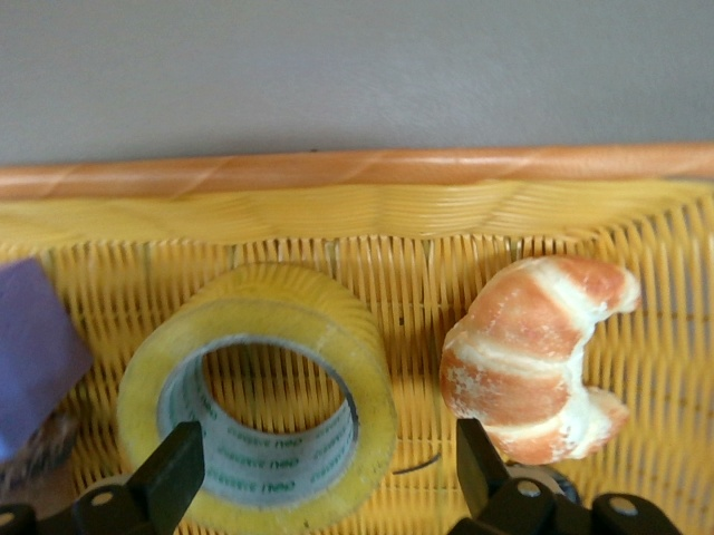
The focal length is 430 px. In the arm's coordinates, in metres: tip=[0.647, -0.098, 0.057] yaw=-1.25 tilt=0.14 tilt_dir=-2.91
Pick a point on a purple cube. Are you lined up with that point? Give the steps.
Purple cube: pixel (46, 357)
Going straight down, the gripper lands at: (337, 363)
Offset right in the image ≈ -0.124 m
Offset up in the image ≈ 0.017 m
Image right, in the arm's axes = (cos(yaw), sin(yaw)) = (cos(-1.25), sin(-1.25)) = (0.315, -0.949)
Image up, in the arm's axes = (-sin(yaw), cos(yaw)) = (0.949, 0.315)
Move = offset right · image right + offset up · image up = -0.124 · (0.315, -0.949) + 0.017 · (0.949, 0.315) = (-0.023, 0.123) m
Target = tip + move = (0.647, -0.098) + (-0.023, 0.123) = (0.624, 0.025) m
Distance to move = √((-0.023)² + 0.123²) = 0.125 m
Lined up (within 0.02 m)? 0.125 ≥ 0.02, so no
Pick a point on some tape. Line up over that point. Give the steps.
Tape: pixel (296, 482)
Going straight down, the gripper lands at: (337, 363)
Offset right in the image ≈ -0.018 m
Offset up in the image ≈ -0.042 m
Image right, in the arm's axes = (cos(yaw), sin(yaw)) = (cos(-1.25), sin(-1.25)) = (0.315, -0.949)
Image up, in the arm's axes = (-sin(yaw), cos(yaw)) = (0.949, 0.315)
Move = offset right · image right + offset up · image up = -0.018 · (0.315, -0.949) + (-0.042) · (0.949, 0.315) = (-0.046, 0.004) m
Target = tip + move = (0.647, -0.098) + (-0.046, 0.004) = (0.601, -0.094) m
Distance to move = √((-0.046)² + 0.004²) = 0.046 m
Lined up before the move (within 0.02 m)? 0.046 ≥ 0.02, so no
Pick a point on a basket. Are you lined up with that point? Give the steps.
Basket: pixel (413, 227)
Going straight down, the gripper lands at: (337, 363)
Offset right in the image ≈ 0.033 m
Offset up in the image ≈ 0.071 m
Image right, in the arm's axes = (cos(yaw), sin(yaw)) = (cos(-1.25), sin(-1.25)) = (0.315, -0.949)
Image up, in the arm's axes = (-sin(yaw), cos(yaw)) = (0.949, 0.315)
Move = offset right · image right + offset up · image up = 0.033 · (0.315, -0.949) + 0.071 · (0.949, 0.315) = (0.078, -0.009) m
Target = tip + move = (0.647, -0.098) + (0.078, -0.009) = (0.725, -0.107) m
Distance to move = √(0.078² + (-0.009)²) = 0.079 m
Lined up (within 0.02 m)? 0.079 ≥ 0.02, so no
